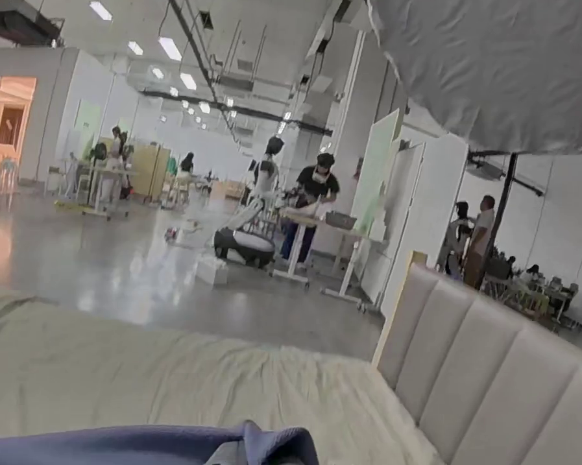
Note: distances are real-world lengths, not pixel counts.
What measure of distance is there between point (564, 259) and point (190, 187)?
8.319m

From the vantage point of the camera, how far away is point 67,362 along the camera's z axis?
659 mm

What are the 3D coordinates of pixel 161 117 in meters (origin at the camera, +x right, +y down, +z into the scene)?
(-2.578, -2.427, 7.044)

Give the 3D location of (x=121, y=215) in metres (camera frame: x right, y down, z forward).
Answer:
(-2.659, -0.328, 5.436)

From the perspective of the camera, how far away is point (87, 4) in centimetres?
580.8

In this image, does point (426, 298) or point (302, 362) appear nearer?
point (426, 298)

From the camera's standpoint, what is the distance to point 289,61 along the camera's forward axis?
24.517ft

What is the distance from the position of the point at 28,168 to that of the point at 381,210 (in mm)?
6356

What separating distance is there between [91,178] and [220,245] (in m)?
3.114

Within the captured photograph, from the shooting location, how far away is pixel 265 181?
13.522 ft

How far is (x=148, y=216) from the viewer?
5851 mm

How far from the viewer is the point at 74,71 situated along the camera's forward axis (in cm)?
586.0

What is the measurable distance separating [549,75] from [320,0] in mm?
6359

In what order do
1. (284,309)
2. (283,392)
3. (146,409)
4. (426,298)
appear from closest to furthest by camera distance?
(146,409), (283,392), (426,298), (284,309)

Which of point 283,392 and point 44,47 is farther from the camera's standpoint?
point 44,47

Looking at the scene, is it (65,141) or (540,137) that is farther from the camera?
(65,141)

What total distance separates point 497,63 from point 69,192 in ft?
21.905

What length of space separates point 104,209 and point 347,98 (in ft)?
14.242

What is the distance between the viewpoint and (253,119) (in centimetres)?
725.6

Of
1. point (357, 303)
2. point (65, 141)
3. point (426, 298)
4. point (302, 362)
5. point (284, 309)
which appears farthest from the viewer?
point (65, 141)

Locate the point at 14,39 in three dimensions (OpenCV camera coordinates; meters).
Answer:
(-5.144, -4.028, 5.232)

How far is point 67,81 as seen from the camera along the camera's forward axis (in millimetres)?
5860

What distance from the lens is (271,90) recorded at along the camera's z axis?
766.3cm
